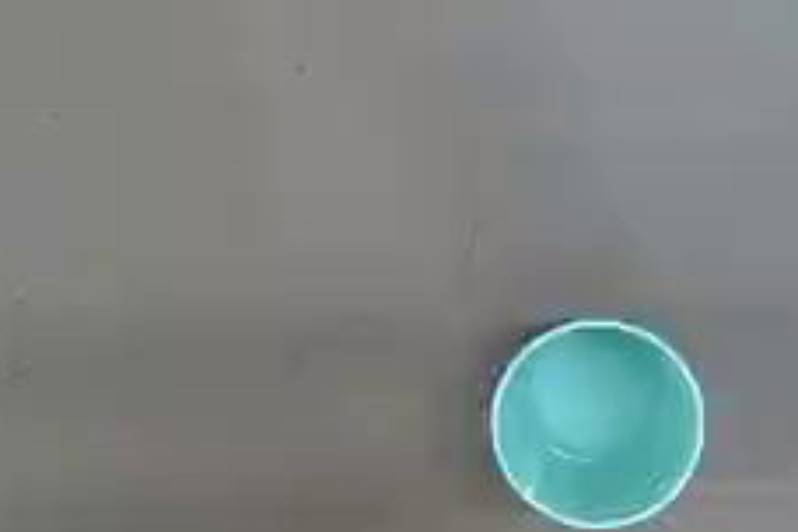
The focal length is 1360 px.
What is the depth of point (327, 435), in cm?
58.1
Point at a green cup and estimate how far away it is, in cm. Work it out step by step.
Position in the image: (596, 407)
Opposite edges: (491, 423), (701, 423)
Apparent span = 701 − 491 = 210 px
Actual span ≈ 8.2 cm
Distance from the camera = focal length × actual span ÷ apparent span = 1360 × 8.2 ÷ 210 = 53.1 cm
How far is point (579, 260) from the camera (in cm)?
56.9
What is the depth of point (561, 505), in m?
0.518
